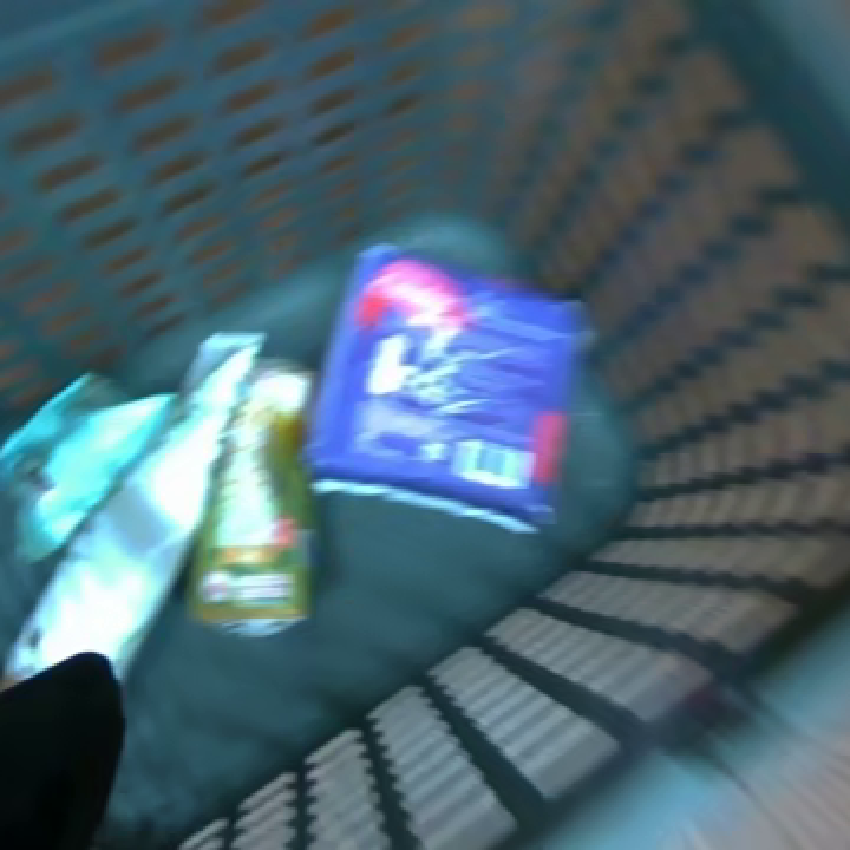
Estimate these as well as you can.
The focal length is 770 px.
> From which side of the photo should a sideways-moving cover start so that the teal packet seen at <76, 447> stays visible longer than the green packet seen at <251, 570>, right or left?
right
> The gripper is over the teal packet seen at <76, 447> and must go to the green packet seen at <251, 570>. Which way across the image should it move, left or right?
right
> If you had to point to where the grey plastic lattice basket seen at <72, 180> isn't, would you point left or right of centre?
right
> Would shoving the grey plastic lattice basket seen at <72, 180> rightward bring it closer to the middle of the picture?
yes
